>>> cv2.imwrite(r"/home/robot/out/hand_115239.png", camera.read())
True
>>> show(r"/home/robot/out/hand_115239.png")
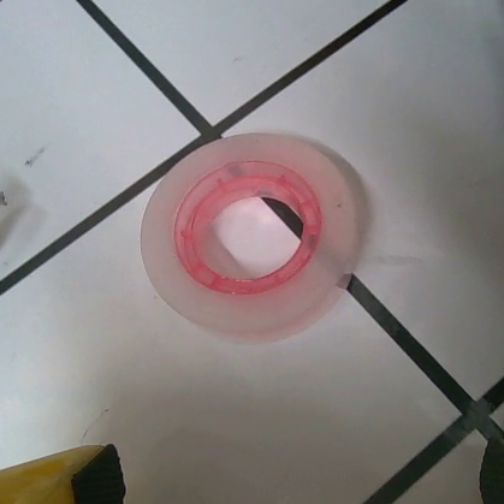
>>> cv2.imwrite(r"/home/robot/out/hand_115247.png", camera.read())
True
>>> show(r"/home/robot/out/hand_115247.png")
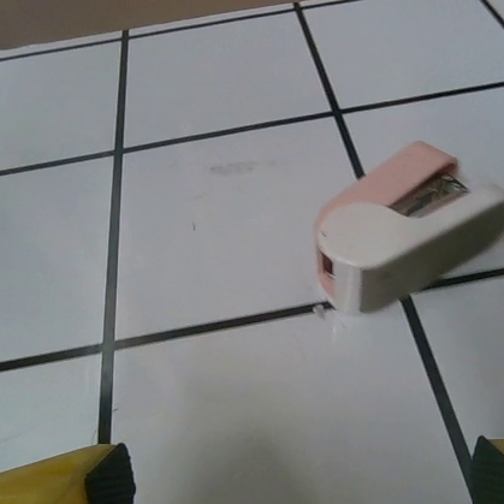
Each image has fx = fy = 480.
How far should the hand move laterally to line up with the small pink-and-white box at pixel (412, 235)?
right: 3.4 centimetres
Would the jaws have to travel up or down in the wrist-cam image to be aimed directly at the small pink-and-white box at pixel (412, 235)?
up
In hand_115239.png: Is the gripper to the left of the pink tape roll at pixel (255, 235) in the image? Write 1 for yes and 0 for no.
0
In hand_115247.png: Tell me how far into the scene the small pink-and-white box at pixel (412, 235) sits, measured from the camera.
14.0 centimetres
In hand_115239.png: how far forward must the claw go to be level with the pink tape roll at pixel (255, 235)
4.8 centimetres
